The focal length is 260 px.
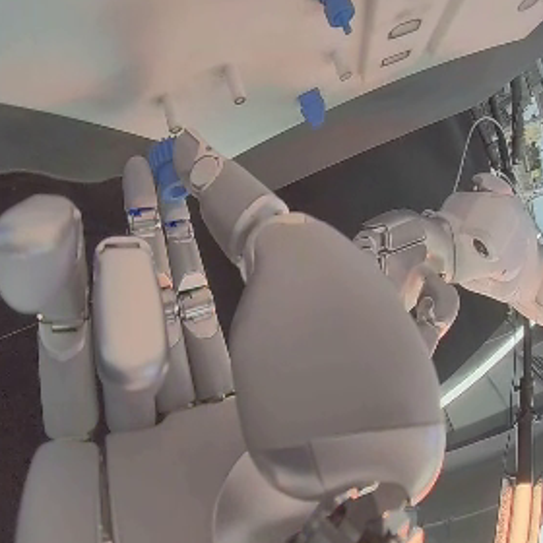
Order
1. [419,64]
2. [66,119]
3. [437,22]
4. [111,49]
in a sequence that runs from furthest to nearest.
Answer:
[419,64] > [437,22] > [66,119] > [111,49]

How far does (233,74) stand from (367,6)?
84mm

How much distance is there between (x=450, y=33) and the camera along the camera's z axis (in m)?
0.143

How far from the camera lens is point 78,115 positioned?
10.7cm

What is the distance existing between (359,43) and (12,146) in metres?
0.231

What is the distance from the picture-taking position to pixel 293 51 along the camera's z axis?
0.139 meters

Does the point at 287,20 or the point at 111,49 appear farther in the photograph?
the point at 287,20

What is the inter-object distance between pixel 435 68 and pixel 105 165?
13.34 inches

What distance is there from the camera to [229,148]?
10.50 inches

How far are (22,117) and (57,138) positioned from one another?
3.2cm

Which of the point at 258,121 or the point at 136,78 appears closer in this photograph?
the point at 136,78

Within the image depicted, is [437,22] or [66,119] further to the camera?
[437,22]

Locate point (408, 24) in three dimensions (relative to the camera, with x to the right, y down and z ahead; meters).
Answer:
(0.091, -0.121, 0.124)

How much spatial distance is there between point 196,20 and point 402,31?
132 millimetres

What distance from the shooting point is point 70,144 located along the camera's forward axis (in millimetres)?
128

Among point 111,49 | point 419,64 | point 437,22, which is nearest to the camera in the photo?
point 111,49

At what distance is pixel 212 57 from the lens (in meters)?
0.118

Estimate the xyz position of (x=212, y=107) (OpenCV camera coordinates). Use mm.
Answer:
(-41, -95, 170)

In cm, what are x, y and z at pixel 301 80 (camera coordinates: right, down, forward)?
(2.6, -11.7, 18.0)

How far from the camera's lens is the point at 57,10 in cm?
5.0

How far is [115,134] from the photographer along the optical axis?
0.145m

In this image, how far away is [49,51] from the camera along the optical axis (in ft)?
0.204

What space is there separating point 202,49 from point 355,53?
0.385 ft
